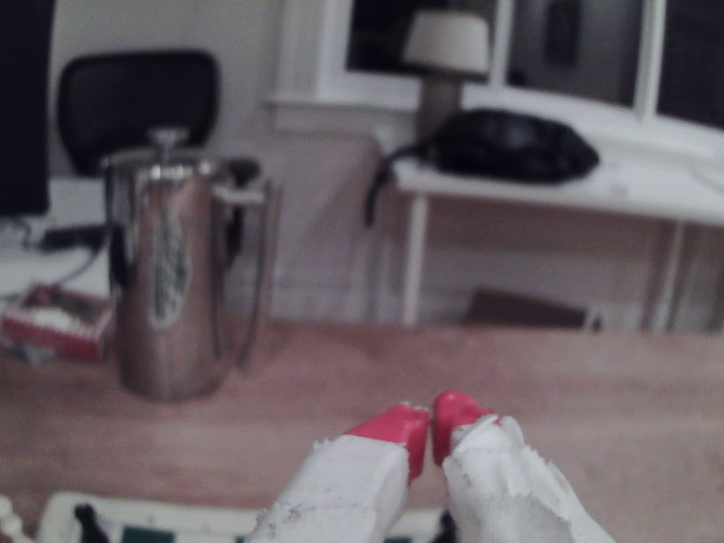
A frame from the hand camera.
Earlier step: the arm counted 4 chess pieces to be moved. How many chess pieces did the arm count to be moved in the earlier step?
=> It counted 4 chess pieces to be moved.
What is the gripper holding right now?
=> The gripper isn't holding anything.
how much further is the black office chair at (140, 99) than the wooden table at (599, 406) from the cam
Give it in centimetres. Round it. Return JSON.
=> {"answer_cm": 104}
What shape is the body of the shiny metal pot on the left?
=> Its body is a tall, upright cylinder.
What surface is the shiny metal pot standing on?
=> A brown wooden tabletop
